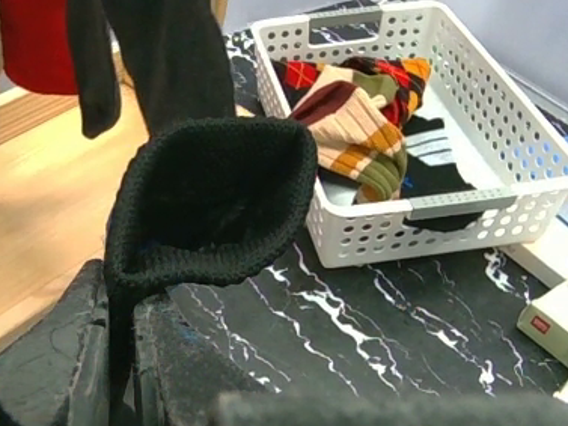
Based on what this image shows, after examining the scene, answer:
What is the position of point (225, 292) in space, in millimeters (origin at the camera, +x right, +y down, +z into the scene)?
(-51, 66, 549)

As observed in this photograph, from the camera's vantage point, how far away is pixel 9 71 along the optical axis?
0.441 m

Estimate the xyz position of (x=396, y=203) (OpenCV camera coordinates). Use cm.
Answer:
(8.2, -0.7, 52.8)

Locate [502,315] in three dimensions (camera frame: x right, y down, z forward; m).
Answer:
(0.173, 0.084, 0.588)

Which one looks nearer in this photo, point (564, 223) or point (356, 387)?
point (356, 387)

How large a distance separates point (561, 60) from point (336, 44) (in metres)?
0.293

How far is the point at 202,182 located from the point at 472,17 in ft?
2.842

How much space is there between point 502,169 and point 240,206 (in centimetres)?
55.0

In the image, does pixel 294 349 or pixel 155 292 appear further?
pixel 294 349

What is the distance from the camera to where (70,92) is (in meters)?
0.460

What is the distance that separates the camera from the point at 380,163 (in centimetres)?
54.5

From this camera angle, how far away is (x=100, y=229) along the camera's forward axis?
1.852ft

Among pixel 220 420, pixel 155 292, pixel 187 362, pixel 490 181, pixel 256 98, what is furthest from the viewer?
pixel 256 98

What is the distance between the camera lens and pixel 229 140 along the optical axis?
15.1cm

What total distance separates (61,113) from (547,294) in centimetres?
47.6

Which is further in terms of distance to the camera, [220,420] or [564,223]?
[564,223]

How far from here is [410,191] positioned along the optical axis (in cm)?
63.9

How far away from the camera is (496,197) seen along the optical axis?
21.29 inches

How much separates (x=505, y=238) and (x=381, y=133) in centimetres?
15.3

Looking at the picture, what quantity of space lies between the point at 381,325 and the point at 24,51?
0.351 metres

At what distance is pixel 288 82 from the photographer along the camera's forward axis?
71.8cm

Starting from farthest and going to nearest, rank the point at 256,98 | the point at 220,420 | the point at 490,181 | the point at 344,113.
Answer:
the point at 256,98, the point at 490,181, the point at 344,113, the point at 220,420

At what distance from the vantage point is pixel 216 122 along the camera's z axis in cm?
14.9
